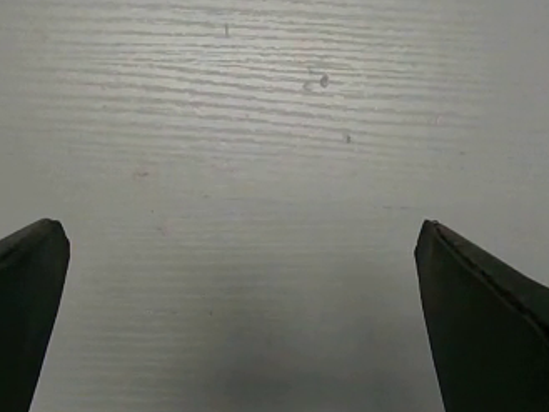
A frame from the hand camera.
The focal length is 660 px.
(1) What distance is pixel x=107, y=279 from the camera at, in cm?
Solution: 24.4
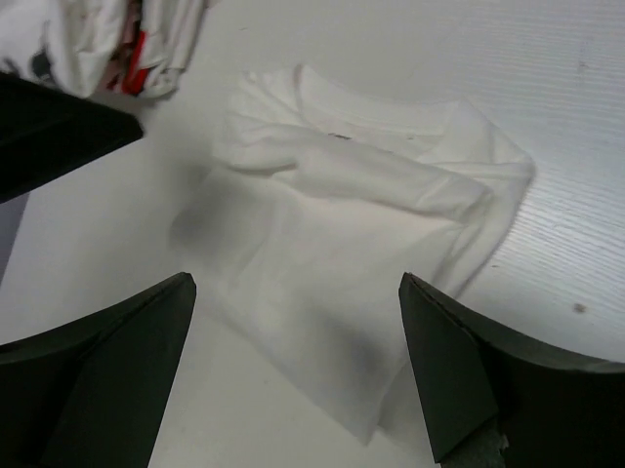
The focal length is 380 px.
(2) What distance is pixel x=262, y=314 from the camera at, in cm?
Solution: 36.1
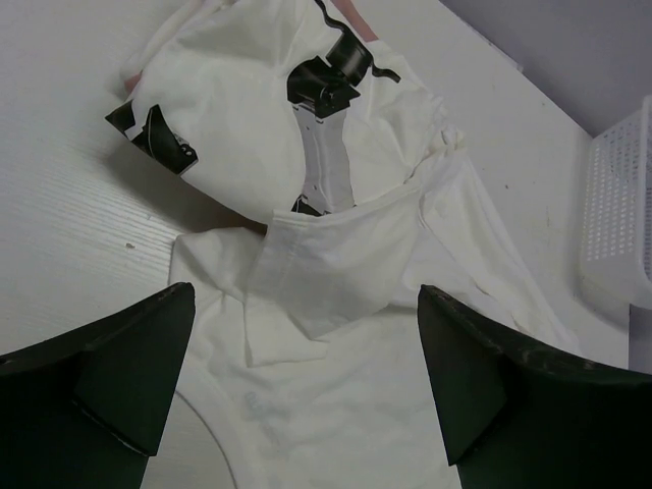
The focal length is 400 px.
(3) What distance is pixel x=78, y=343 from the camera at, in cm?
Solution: 8.8
